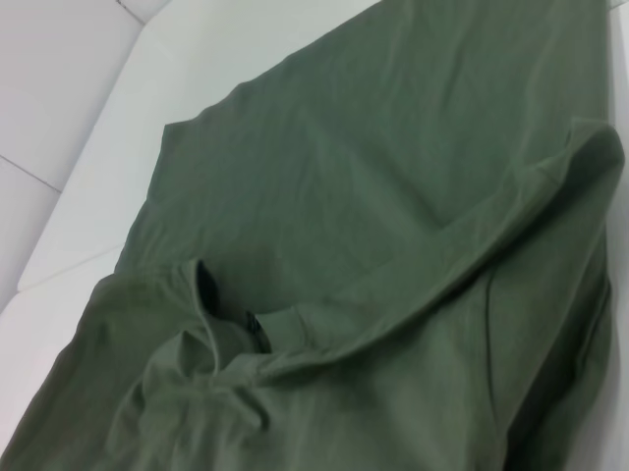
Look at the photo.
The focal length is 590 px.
Input: Depth to the point at (372, 94), please. Report lengths in mm.
Output: 431
Input: Is the shirt near (393, 196) or is the point at (263, 75) the farther one from the camera?
Output: point at (263, 75)
Input: Compute the depth of the small dark tag near (254, 329) in camera coordinates. Report lengths in mm.
Output: 389
Input: Can you tell me whether the point at (129, 225) or the round collar near (211, 335) is closer to the camera?
Output: round collar near (211, 335)
Input: Estimate the distance that separates the round collar near (211, 335) and the small dark tag near (254, 329). Report lengths in mm.
Output: 31
